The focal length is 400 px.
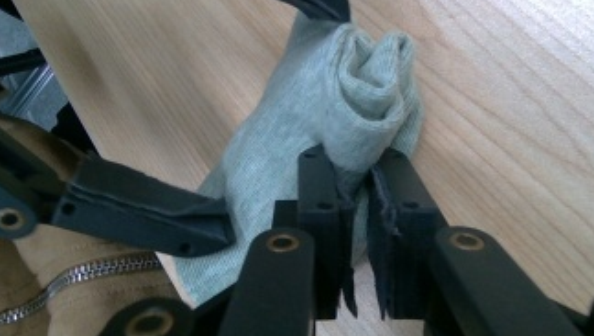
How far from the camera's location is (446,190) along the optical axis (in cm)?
10.8

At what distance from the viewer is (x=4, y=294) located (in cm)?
19.0

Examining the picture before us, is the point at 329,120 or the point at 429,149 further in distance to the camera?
the point at 429,149

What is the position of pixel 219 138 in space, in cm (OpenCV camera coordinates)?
(-2.8, -1.1, 14.5)

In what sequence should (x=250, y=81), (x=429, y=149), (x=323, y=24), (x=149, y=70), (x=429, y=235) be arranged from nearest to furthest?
(x=429, y=235) < (x=323, y=24) < (x=429, y=149) < (x=250, y=81) < (x=149, y=70)

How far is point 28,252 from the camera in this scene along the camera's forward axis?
0.192 meters

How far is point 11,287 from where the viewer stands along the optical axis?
190 millimetres

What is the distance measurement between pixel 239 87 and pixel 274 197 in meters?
0.065

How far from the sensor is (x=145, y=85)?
166 mm

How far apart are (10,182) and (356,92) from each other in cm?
7.4

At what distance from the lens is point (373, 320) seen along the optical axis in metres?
0.114

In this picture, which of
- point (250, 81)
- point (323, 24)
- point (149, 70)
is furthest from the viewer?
point (149, 70)

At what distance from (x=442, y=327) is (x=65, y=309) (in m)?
0.174

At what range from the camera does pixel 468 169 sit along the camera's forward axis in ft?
0.349

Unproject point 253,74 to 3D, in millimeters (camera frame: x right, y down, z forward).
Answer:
(-15, -33, 142)

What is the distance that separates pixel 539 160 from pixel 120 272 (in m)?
0.173

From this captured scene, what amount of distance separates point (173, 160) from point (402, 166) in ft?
0.328

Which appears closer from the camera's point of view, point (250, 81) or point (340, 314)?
point (340, 314)

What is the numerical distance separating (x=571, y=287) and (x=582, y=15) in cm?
6.9

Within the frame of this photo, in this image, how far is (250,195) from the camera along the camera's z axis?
95 mm

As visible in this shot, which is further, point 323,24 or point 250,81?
point 250,81

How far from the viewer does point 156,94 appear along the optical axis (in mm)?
162

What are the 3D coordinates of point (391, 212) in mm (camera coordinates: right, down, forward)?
(16, 7, 68)
